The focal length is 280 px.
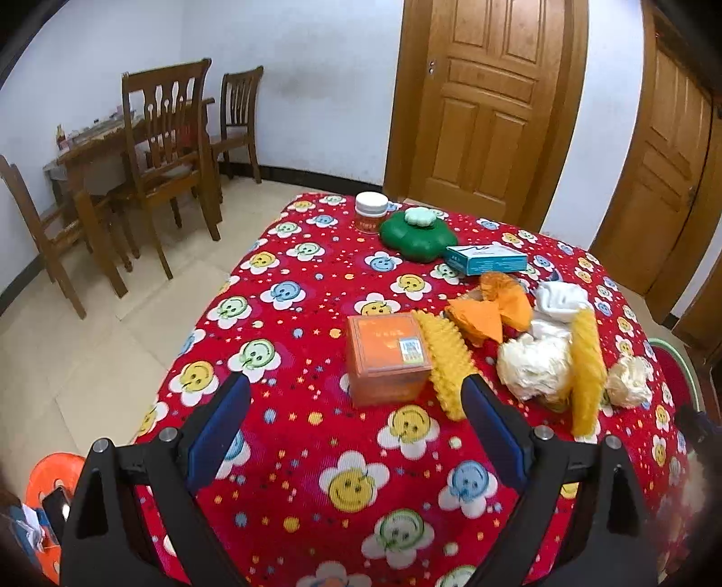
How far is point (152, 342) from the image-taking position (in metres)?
0.837

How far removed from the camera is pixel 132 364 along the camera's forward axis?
75.6 centimetres

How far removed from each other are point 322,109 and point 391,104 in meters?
0.446

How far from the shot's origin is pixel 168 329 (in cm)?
89.2

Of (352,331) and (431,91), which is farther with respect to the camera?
(431,91)

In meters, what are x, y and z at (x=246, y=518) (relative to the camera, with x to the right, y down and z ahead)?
(-0.065, 0.127, 0.113)

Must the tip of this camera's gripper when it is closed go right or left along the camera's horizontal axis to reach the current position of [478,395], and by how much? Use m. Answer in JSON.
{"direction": "right", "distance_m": 0.045}

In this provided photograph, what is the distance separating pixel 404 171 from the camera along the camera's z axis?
1.595m

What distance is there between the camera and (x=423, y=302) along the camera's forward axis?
0.257 metres

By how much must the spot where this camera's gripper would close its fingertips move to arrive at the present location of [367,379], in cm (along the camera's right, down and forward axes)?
(0.5, 0.9, 1.6)

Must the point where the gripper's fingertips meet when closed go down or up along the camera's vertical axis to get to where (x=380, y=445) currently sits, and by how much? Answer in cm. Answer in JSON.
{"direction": "down", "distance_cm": 5.8}

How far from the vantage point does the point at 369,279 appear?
276mm

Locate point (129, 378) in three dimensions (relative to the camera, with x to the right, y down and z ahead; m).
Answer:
(-0.818, 0.286, 0.713)

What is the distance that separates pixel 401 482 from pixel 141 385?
975mm

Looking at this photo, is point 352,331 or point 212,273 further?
point 212,273

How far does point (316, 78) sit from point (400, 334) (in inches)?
70.63

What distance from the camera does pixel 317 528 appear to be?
4.56 inches

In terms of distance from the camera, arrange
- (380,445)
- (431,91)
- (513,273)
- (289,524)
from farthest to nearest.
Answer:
(431,91) → (513,273) → (380,445) → (289,524)

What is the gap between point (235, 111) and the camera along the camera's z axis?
60.61 inches

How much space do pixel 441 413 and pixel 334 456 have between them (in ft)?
0.260

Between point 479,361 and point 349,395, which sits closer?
point 349,395

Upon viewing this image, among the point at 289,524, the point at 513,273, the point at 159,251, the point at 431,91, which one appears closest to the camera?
the point at 289,524

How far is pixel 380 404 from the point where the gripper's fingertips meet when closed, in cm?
5.8

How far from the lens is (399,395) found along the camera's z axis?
16.8 cm

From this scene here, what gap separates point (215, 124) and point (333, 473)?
8.046ft

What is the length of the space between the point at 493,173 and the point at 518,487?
1776 millimetres

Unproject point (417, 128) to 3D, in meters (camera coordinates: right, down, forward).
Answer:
(0.365, -1.049, 1.455)
